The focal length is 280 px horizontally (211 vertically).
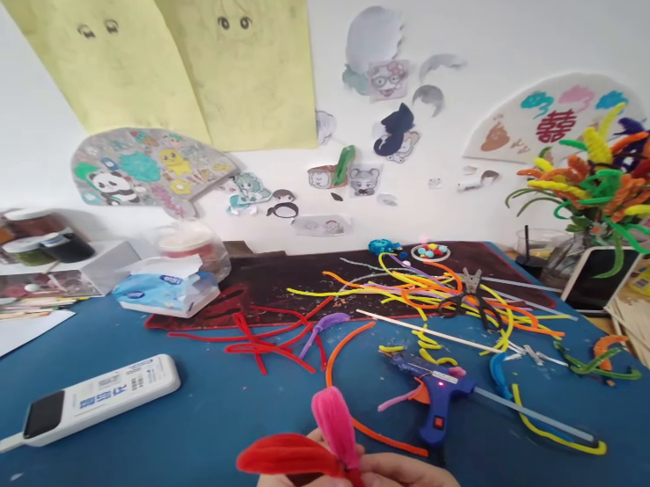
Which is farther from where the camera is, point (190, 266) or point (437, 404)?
point (190, 266)

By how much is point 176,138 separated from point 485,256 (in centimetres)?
69.5

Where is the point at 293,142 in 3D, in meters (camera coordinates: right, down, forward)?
(-0.058, -0.248, 0.572)

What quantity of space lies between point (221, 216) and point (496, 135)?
60.4cm

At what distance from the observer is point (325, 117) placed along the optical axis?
540 millimetres

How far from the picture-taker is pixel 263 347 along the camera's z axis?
0.39 meters

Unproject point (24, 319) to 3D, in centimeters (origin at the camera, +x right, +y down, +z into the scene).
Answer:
(-56.9, 19.4, 53.3)

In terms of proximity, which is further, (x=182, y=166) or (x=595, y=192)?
(x=182, y=166)

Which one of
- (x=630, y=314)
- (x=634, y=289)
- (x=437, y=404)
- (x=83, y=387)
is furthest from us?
(x=634, y=289)

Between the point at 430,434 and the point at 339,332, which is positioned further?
the point at 339,332

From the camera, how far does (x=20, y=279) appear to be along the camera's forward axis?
66.7 cm

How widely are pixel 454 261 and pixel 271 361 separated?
1.524 feet

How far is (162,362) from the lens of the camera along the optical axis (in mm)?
359

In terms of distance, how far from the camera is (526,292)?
1.619ft

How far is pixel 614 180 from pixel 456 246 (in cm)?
36.5

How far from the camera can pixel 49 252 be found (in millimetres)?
584

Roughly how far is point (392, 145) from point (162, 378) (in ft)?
2.07

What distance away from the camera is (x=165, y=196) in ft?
2.05

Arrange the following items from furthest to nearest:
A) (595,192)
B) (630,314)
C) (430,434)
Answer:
1. (630,314)
2. (595,192)
3. (430,434)

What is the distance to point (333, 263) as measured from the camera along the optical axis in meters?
0.65

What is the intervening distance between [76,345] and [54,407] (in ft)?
0.47

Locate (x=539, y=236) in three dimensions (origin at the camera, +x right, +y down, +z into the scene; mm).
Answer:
(476, -19, 602)

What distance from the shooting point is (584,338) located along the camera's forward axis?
38.4cm
